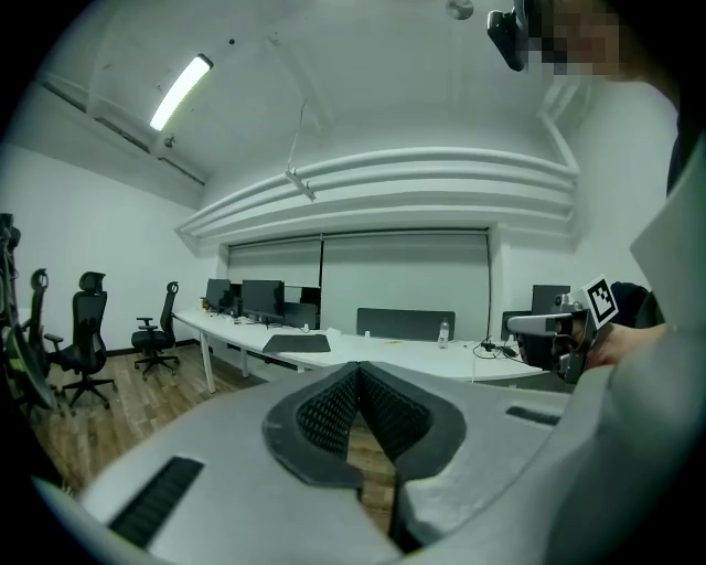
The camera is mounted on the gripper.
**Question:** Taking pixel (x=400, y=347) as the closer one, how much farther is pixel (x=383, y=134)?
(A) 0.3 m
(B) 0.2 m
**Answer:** (A) 0.3 m

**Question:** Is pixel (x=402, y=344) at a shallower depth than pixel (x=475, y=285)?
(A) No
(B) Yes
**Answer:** (B) Yes

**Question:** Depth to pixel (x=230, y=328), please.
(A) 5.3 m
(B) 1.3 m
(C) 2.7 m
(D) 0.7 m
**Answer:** (B) 1.3 m

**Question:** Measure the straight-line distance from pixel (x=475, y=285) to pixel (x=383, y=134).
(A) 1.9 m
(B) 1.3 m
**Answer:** (A) 1.9 m

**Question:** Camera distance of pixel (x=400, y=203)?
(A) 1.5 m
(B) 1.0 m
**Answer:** (A) 1.5 m

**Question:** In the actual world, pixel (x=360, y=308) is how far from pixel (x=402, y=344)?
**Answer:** 0.5 m

